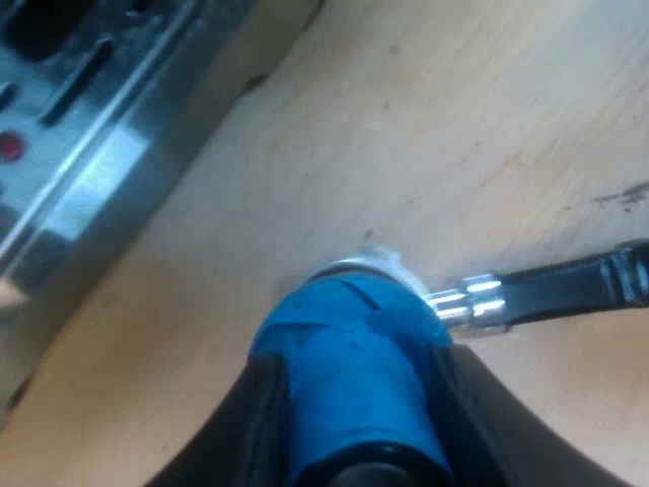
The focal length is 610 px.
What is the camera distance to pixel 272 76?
264 mm

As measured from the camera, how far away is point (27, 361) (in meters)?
0.217

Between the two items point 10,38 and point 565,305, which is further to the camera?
point 565,305

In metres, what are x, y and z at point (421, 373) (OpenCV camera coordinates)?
(0.015, 0.020, 0.107)

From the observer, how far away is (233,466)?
0.258 ft

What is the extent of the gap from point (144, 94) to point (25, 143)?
4.0 centimetres

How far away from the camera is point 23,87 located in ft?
0.650

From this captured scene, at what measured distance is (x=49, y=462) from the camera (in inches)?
9.35

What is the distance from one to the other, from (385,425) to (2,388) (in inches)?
6.80

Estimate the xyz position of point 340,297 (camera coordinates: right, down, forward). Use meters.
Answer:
(0.002, 0.008, 0.135)

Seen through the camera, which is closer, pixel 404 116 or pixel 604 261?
pixel 604 261

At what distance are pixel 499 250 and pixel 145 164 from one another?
149 mm

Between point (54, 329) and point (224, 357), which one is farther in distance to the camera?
point (224, 357)

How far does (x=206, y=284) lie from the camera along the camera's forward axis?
0.251 meters

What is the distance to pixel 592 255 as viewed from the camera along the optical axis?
269mm

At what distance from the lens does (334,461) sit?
0.085 meters

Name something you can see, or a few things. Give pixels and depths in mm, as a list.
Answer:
- drip tray (91, 162): 199 mm
- metal holder (477, 304): 242 mm
- blue tamper (350, 350): 118 mm

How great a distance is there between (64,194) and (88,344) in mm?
72
